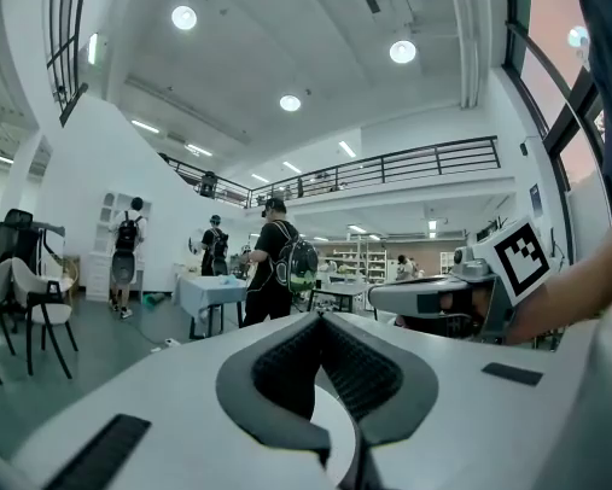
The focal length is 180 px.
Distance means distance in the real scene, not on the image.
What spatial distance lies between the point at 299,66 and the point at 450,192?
209.55 inches

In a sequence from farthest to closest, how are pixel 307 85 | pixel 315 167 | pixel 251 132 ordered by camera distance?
pixel 315 167, pixel 251 132, pixel 307 85

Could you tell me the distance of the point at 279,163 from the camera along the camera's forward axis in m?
8.58

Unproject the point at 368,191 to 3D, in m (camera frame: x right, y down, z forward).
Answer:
(1.575, -1.338, 4.289)

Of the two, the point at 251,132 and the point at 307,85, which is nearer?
the point at 307,85

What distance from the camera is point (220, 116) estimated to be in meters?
5.89

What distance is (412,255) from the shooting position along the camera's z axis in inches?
327.21

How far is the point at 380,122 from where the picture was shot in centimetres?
459.1

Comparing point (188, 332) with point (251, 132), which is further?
point (251, 132)

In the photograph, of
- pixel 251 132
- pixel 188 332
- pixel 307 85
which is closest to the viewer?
pixel 188 332

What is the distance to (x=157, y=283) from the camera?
3555 millimetres

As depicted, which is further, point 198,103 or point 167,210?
point 198,103

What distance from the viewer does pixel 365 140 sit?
4897 mm

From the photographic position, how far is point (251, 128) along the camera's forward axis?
6556 millimetres

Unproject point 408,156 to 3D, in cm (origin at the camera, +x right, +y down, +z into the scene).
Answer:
(269.6, -229.9, 402.8)

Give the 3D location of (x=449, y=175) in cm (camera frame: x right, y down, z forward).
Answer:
(318.0, -147.5, 317.9)

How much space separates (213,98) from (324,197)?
5465mm

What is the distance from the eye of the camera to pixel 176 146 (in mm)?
7295

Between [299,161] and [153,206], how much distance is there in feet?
21.69

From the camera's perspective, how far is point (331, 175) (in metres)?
5.47

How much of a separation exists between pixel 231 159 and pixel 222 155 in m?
0.57

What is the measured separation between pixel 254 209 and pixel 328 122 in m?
4.35

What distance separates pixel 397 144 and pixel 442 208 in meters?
2.20
